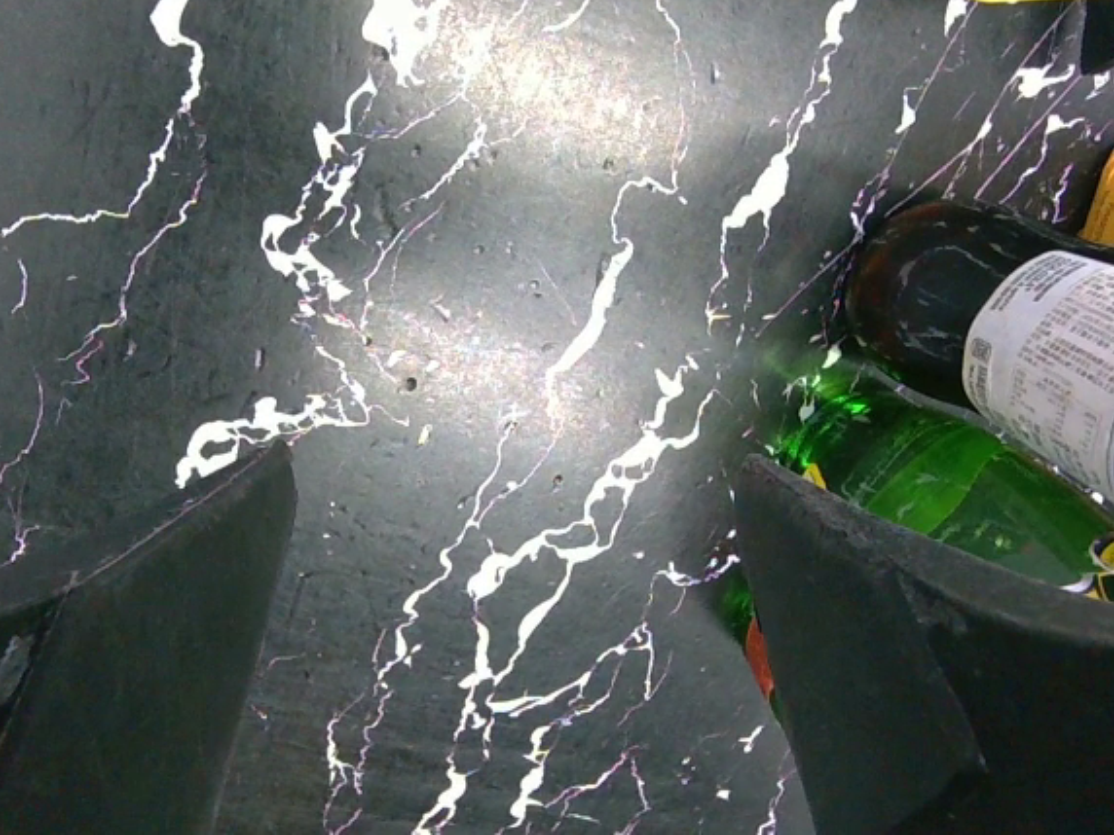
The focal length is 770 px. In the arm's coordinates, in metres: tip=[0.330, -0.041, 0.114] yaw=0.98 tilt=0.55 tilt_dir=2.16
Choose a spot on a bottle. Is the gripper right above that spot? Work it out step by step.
Bottle: at (1015, 320)
Where the gripper would land: (445, 323)
Error right in the image ≈ 0.138 m
Error up in the image ≈ 0.015 m
Image right, in the arm's axes = (cos(yaw), sin(yaw)) = (cos(0.98), sin(0.98)) = (0.557, 0.830)
Image up, in the arm's axes = (-sin(yaw), cos(yaw)) = (-0.830, 0.557)
Move = error right × image right + error up × image up = 0.138 × (0.557, 0.830) + 0.015 × (-0.830, 0.557) = (0.064, 0.123) m
Target = tip + move = (0.330, -0.041) + (0.064, 0.123) = (0.394, 0.082) m
Length of the move = √(0.064² + 0.123²) = 0.139 m
Lined up (within 0.02 m)? 0.139 ≥ 0.02, so no
